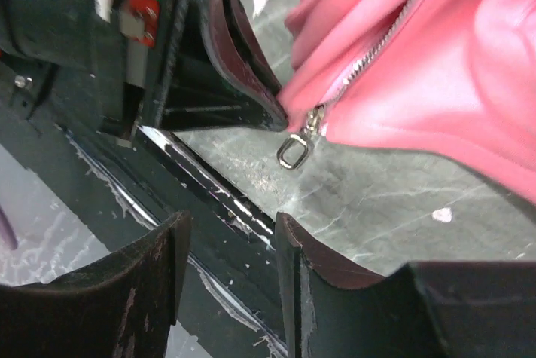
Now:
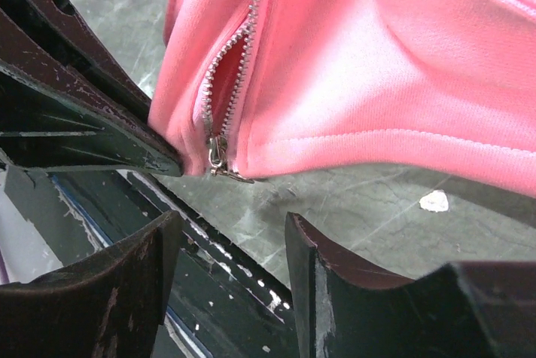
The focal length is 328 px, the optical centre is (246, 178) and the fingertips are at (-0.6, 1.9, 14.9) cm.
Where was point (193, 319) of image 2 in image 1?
[228, 276]
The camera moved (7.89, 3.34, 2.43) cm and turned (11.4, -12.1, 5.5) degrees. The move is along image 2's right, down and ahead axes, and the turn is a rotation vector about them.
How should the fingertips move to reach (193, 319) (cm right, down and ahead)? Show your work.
Match in image 1: (228, 276)
Lens distortion: small
With the camera's turn undone = (228, 276) rotated by (-11.4, 12.1, -5.5) degrees = (313, 353)
Parallax in x = 313 - 193 = 120 px
Pixels from centre = 313 - 246 = 67 px
Depth = (focal length × move right - pixels from centre × move ahead) / parallax = (328 × 7.89 - 67 × 2.43) / 120 = (2587.92 - 162.81) / 120 = 2425.11 / 120 = 20.2 cm
Right of the camera = (x - centre x) × depth / focal length = (193 - 246) × 20.2 / 328 = -3.3 cm
Down from the camera = (y - centre y) × depth / focal length = (319 - 178) × 20.2 / 328 = 8.7 cm
From the fingertips = (right, down, depth) - fingertips = (-3.3, 8.7, 20.2) - (-0.6, 1.9, 14.9) = (-2.7, 6.8, 5.3) cm
Between the fingers? no
